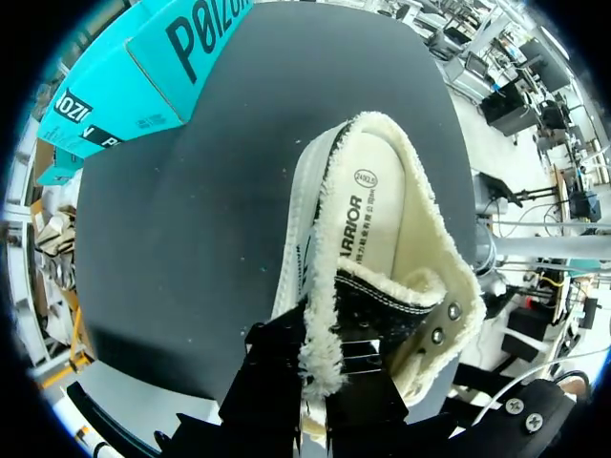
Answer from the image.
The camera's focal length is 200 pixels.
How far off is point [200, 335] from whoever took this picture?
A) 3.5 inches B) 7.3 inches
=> B)
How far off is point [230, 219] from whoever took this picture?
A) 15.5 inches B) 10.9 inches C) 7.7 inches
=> C)
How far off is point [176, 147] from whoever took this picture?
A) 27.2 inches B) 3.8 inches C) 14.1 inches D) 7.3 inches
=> D)
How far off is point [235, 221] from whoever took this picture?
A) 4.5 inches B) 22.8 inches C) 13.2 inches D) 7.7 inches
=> D)
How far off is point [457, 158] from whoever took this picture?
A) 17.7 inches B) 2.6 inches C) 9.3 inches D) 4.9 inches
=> C)
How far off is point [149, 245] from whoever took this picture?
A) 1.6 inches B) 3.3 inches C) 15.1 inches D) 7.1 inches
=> D)
